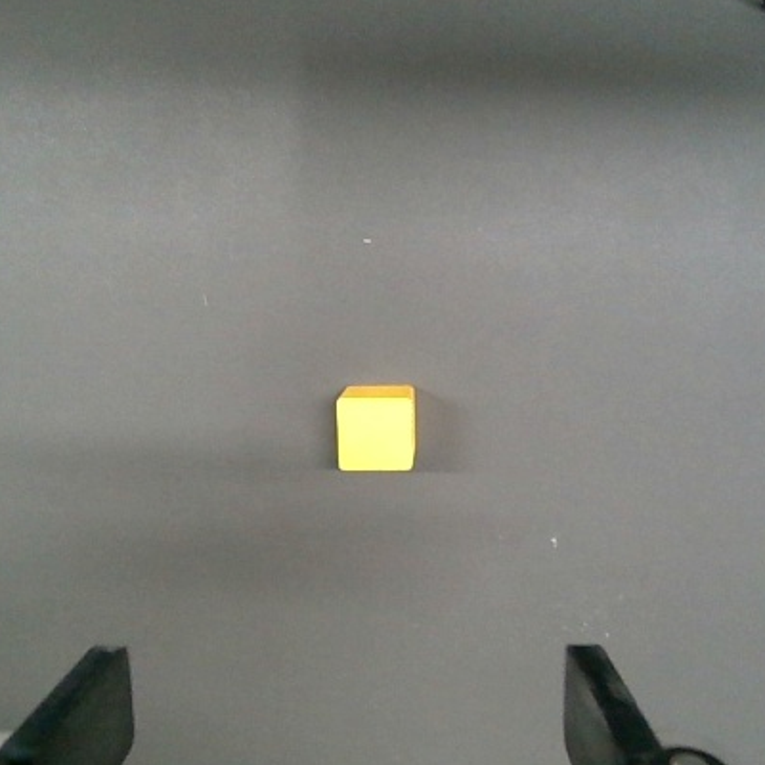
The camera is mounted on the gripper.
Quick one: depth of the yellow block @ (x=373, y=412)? ~0.490 m
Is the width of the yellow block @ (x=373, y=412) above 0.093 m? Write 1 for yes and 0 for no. 0
